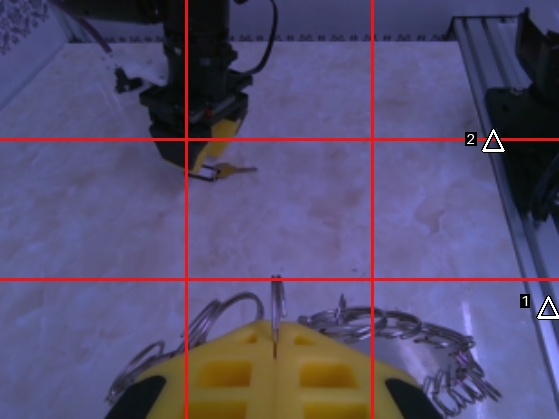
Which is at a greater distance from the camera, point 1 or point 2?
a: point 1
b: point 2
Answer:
b
